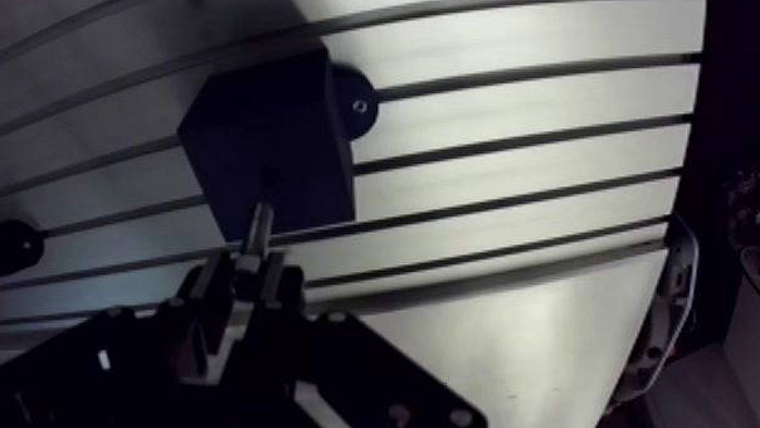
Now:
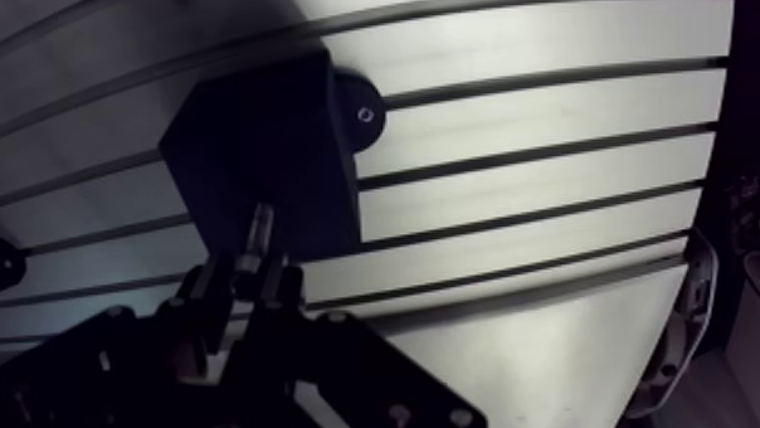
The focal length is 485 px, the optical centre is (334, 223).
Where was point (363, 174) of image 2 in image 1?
[358, 159]
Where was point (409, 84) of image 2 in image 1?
[402, 78]
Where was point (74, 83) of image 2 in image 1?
[97, 76]
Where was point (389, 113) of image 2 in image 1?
[382, 105]
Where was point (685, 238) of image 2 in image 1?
[665, 224]
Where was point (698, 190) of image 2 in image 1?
[677, 178]
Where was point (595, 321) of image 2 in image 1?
[580, 301]
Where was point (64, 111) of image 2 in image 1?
[86, 101]
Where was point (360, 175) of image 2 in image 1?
[356, 161]
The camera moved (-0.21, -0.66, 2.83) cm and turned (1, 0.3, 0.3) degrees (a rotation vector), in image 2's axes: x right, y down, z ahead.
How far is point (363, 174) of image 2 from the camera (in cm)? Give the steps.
Match in image 1: (358, 159)
Lens distortion: small
Corrected for the turn = (358, 159) rotated by (-1, -0.3, -0.3) degrees = (355, 167)
Parallax in x = 355 - 363 = -8 px, too small to triangulate
Depth ~ 28.7 cm
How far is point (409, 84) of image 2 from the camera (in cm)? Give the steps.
Match in image 1: (402, 78)
Lens distortion: small
Corrected for the turn = (402, 78) rotated by (-1, -0.3, -0.3) degrees = (398, 87)
Parallax in x = 398 - 409 = -11 px
Pixels from centre = 398 - 334 = 64 px
Depth = (focal length * move right - pixels from centre * move ahead) / parallax = (485 * (-0.21) - 64 * 2.83) / (-11) = (-101.85 - 181.12) / (-11) = -282.97 / (-11) = 25.7 cm
